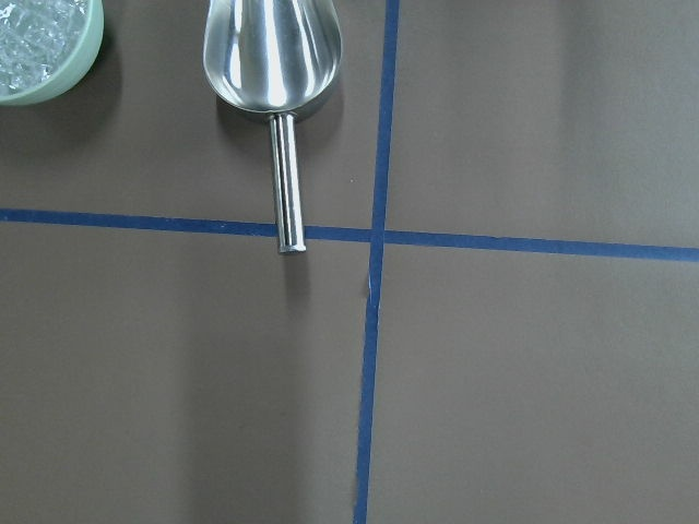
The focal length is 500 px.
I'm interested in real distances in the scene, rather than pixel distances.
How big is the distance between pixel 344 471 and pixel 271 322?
12.4 centimetres

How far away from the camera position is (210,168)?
0.387 m

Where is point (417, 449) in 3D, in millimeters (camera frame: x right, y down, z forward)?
(50, 142, 378)

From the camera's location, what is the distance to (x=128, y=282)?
0.386m

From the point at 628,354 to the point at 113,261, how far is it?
396 mm

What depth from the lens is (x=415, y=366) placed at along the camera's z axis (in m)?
0.380

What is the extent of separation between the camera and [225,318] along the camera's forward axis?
0.384m

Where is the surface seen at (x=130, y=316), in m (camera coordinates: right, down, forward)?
(-0.168, 0.043, 0.385)

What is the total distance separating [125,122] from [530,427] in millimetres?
385

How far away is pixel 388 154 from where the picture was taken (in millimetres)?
384

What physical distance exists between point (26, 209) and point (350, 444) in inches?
12.08

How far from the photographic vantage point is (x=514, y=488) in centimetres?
37.6

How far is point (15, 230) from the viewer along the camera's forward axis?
389 mm

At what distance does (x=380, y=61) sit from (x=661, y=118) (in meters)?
0.216

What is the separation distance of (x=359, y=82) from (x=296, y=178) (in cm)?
10.4

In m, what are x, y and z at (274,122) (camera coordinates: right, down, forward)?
(-0.052, -0.093, 0.342)

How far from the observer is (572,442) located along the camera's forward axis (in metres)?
0.376

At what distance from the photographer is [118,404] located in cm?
38.4
